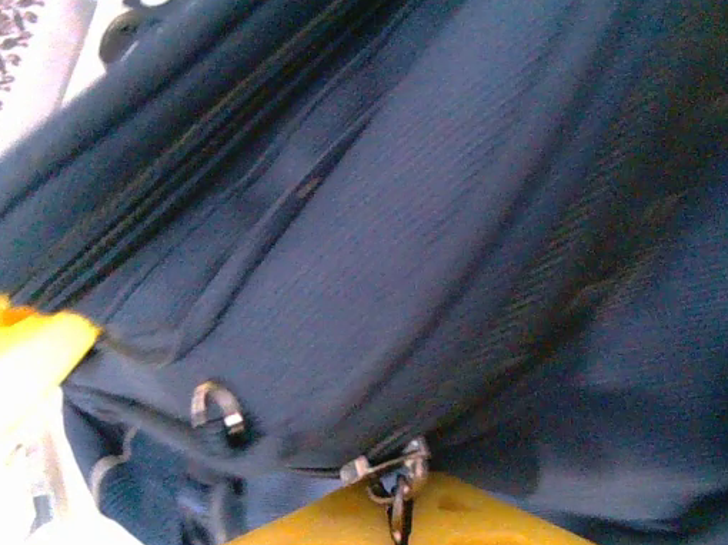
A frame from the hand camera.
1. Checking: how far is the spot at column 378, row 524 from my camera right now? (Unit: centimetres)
7 centimetres
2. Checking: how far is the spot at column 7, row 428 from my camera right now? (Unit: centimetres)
13 centimetres
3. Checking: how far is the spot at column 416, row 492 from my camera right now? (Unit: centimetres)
8 centimetres
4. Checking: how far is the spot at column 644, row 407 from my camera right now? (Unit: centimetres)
10 centimetres
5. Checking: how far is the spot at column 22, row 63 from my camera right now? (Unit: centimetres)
68 centimetres
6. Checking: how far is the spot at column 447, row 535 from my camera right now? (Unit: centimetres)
7 centimetres
